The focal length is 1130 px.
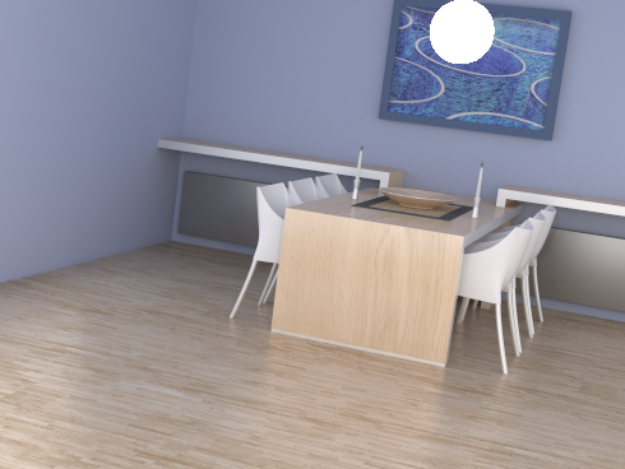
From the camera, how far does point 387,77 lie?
8426mm

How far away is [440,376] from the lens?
5969 millimetres

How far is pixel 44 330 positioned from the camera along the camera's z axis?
19.0 feet

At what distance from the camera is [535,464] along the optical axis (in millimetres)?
4756

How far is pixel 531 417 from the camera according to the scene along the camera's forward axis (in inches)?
214

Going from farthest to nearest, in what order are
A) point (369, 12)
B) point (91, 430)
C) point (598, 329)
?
1. point (369, 12)
2. point (598, 329)
3. point (91, 430)

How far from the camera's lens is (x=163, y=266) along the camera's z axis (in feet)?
26.2

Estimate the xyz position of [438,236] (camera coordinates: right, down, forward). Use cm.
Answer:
(67, 1, 612)

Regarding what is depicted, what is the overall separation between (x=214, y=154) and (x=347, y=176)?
3.37 ft

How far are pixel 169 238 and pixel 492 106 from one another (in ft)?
9.09

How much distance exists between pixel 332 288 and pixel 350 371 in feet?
2.12

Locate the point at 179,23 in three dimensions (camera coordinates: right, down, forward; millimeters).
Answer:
(-1024, -1622, 8633)

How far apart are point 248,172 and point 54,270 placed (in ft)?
6.87

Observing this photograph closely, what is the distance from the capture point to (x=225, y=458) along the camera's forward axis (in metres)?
4.31

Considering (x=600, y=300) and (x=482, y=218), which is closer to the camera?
(x=482, y=218)

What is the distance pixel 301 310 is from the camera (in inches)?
252

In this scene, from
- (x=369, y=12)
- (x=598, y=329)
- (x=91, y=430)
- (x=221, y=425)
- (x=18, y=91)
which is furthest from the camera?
(x=369, y=12)

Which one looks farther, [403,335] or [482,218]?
[482,218]

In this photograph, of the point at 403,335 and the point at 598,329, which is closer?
the point at 403,335

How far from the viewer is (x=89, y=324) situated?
19.9 ft

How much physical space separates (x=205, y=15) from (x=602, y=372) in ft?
13.9

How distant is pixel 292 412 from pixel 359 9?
4.31 metres

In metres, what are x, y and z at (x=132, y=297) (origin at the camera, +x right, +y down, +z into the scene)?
(-1.10, 0.39, 6.86)
